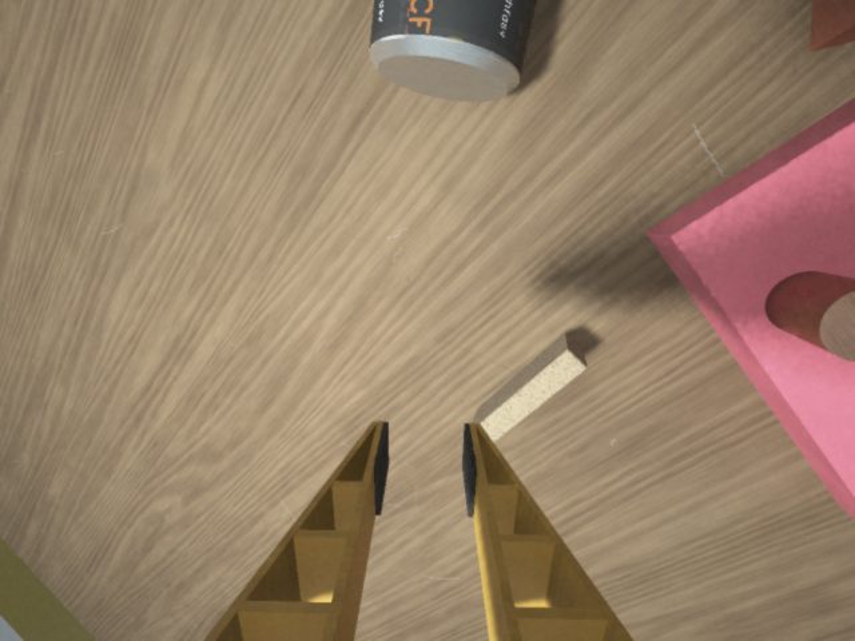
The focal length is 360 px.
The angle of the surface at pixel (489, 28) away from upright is 48 degrees.
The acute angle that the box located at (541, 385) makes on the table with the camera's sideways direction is 50 degrees.
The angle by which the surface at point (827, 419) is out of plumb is 90 degrees.
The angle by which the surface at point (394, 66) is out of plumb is 0 degrees.
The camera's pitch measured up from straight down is 23 degrees.
